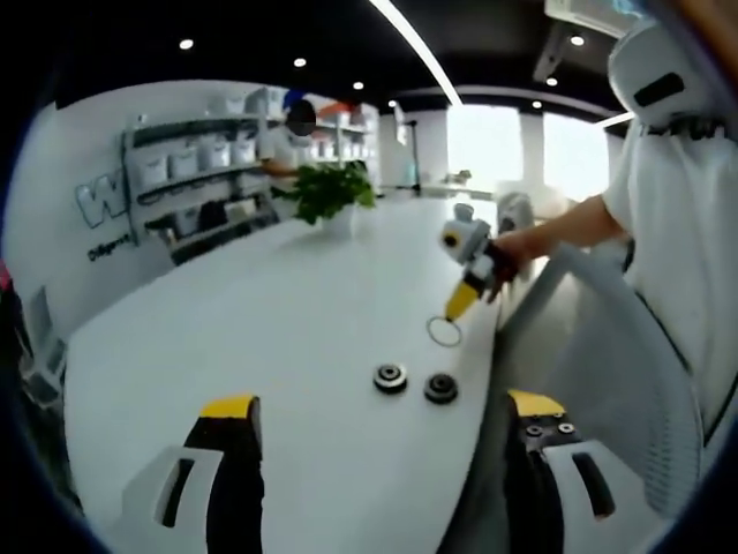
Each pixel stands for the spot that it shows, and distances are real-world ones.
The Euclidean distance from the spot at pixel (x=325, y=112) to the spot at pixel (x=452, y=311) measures 4.02 m.
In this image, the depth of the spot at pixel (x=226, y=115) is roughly 1.57 m.
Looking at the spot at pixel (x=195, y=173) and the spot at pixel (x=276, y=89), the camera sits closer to the spot at pixel (x=195, y=173).
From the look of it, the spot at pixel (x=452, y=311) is 0.29 m from the camera.
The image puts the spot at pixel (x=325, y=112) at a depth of 3.12 m.
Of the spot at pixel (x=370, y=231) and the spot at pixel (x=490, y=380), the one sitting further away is the spot at pixel (x=370, y=231).
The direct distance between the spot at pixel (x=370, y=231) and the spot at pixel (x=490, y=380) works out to 0.80 m.
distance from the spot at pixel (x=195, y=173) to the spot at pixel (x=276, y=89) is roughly 1.45 m
